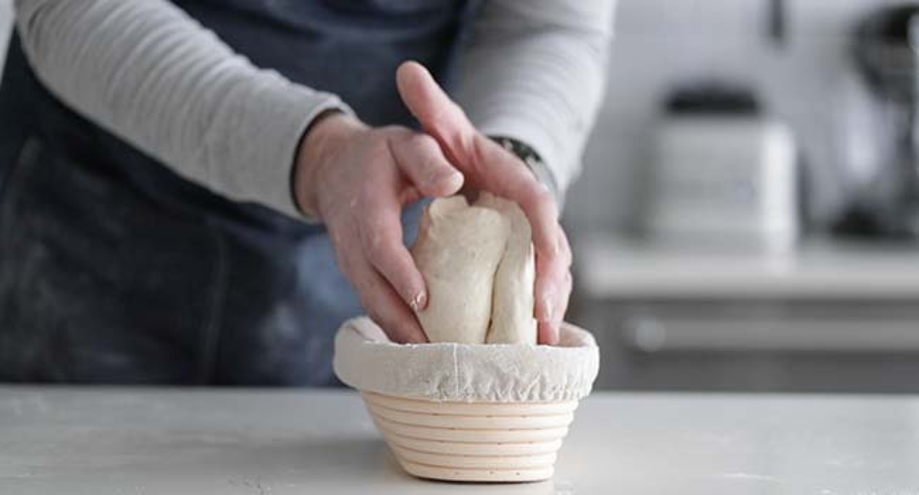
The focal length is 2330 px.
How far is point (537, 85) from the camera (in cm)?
182.0
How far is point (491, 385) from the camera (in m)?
1.401
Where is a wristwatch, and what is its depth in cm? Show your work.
Position in the image: (529, 160)
Opposite edges: (489, 136), (557, 187)
Span in pixels = sqrt((557 - 489)^2 + (187 - 136)^2) = 85 px
True span ≈ 6.3 cm
Depth = focal length * true span / span in pixels = 2330 * 6.3 / 85 = 172.7 cm
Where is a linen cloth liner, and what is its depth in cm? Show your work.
Position in the image: (467, 368)
Opposite edges: (334, 359), (597, 371)
Span in pixels = sqrt((597 - 334)^2 + (371 - 359)^2) = 263 px
True span ≈ 15.9 cm
Depth = focal length * true span / span in pixels = 2330 * 15.9 / 263 = 140.9 cm
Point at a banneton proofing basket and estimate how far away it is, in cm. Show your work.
Position in the image: (468, 402)
Opposite edges: (338, 376), (573, 413)
Span in pixels = sqrt((573 - 338)^2 + (413 - 376)^2) = 238 px
True span ≈ 14.5 cm
Depth = focal length * true span / span in pixels = 2330 * 14.5 / 238 = 142.0 cm
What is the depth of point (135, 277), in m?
2.010
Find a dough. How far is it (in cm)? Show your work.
Position in the image: (512, 279)
Opposite edges: (509, 201), (515, 342)
Span in pixels = sqrt((515 - 509)^2 + (342 - 201)^2) = 141 px
True span ≈ 8.9 cm
Depth = focal length * true span / span in pixels = 2330 * 8.9 / 141 = 147.1 cm
